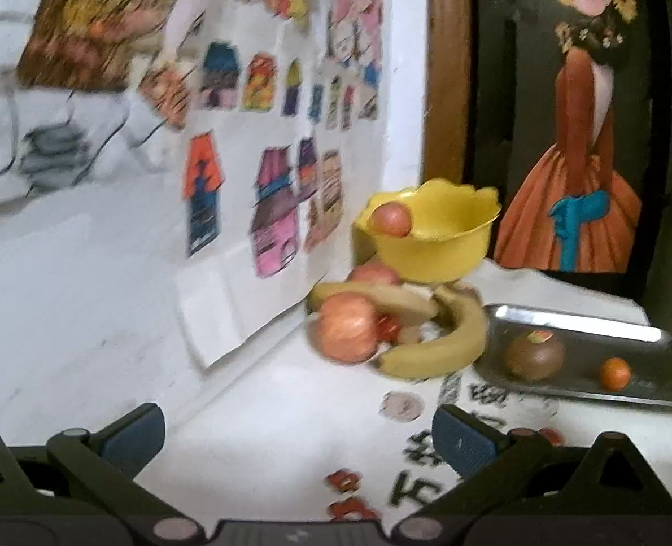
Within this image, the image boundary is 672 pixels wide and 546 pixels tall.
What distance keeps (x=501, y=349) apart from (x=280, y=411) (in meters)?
0.259

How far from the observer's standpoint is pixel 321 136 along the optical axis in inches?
17.37

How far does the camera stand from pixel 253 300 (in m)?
0.343

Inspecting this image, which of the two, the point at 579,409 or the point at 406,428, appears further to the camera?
the point at 579,409

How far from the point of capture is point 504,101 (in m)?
0.903

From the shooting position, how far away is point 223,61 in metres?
0.255

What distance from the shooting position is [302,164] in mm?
394

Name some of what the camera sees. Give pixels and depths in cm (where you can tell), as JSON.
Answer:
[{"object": "yellow bowl", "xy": [436, 239]}, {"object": "brown round fruit", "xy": [535, 358], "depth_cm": 34.6}, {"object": "big apple", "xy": [346, 329], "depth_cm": 36.5}, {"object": "metal tray", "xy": [645, 335], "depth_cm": 46.0}]

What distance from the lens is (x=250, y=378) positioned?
1.117ft

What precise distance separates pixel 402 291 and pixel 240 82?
0.259m

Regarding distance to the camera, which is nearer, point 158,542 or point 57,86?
point 158,542

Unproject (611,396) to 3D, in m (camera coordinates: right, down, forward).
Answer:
(0.270, 0.111, 0.327)

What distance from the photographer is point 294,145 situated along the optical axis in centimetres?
37.8

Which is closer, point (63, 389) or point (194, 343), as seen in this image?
point (63, 389)

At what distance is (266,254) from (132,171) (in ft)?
0.552

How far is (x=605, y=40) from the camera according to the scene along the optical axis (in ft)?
2.949

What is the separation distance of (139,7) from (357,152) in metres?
0.436

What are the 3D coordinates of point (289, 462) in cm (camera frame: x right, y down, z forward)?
(-2.9, 12.4, 25.5)
